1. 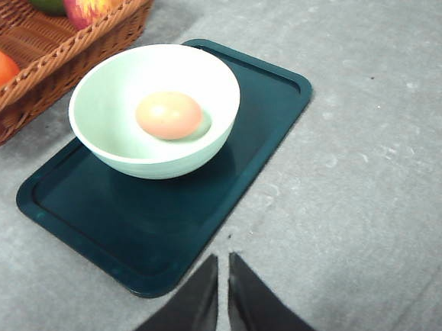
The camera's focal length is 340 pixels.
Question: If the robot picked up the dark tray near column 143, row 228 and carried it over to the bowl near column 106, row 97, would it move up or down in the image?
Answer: up

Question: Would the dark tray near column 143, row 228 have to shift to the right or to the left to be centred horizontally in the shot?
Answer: right

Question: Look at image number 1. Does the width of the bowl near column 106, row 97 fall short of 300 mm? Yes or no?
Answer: yes

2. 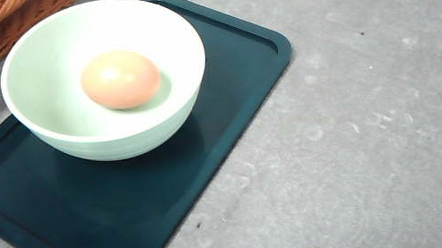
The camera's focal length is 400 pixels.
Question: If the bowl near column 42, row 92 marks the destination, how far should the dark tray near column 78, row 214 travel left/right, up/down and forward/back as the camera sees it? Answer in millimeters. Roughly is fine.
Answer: left: 27, up: 84, forward: 9

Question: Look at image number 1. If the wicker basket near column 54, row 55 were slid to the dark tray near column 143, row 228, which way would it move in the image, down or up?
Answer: down

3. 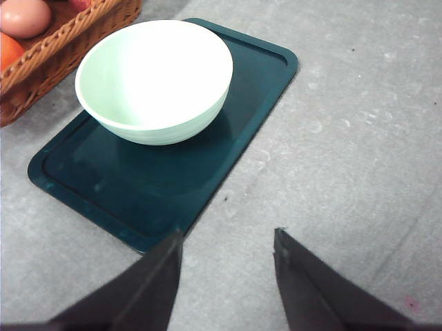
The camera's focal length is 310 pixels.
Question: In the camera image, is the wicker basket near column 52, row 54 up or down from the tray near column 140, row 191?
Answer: up

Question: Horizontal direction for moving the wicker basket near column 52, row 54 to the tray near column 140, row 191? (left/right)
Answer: right

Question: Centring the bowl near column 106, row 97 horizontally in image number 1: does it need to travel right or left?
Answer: right

